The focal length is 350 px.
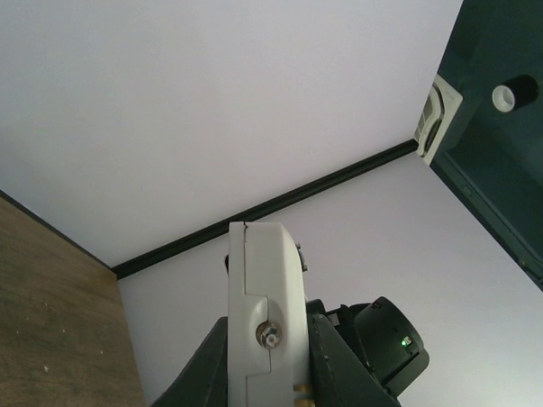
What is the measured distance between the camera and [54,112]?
0.535 meters

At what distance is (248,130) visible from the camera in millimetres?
750

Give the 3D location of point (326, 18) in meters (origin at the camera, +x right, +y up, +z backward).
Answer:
(0.095, 0.322, -0.615)

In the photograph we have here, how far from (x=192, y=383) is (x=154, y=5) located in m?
0.534

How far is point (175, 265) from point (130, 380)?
1.030ft

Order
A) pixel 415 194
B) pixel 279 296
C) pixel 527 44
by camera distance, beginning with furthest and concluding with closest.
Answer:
pixel 527 44, pixel 415 194, pixel 279 296

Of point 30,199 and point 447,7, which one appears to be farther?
point 447,7

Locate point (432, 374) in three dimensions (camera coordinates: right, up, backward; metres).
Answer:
(0.357, -0.378, -0.771)

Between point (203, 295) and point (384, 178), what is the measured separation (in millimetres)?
616

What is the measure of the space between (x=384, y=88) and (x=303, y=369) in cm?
86.8

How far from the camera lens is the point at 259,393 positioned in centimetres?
6.4

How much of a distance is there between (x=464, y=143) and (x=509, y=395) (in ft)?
9.314

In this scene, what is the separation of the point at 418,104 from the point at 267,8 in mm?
571

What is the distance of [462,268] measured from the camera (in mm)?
894

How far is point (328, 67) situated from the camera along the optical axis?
27.88 inches

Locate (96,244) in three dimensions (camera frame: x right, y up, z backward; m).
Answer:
(-0.418, -0.098, -0.834)

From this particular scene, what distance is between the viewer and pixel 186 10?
502mm

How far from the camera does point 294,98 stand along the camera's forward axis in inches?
29.03

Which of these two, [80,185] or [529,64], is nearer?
[80,185]

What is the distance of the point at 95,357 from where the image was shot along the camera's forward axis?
626mm

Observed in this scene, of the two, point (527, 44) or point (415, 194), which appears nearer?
point (415, 194)

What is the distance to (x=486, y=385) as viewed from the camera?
754 mm

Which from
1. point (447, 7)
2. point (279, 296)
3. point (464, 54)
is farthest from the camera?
point (464, 54)
